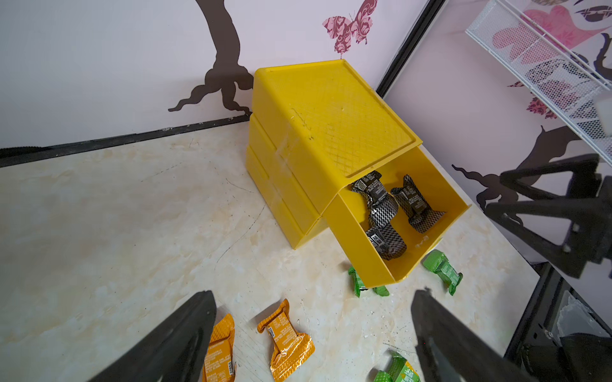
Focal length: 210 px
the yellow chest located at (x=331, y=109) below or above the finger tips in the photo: above
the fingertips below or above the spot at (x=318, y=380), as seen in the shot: above
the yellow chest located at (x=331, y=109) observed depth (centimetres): 30.7
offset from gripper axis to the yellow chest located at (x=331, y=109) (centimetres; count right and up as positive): 3.3, 3.8
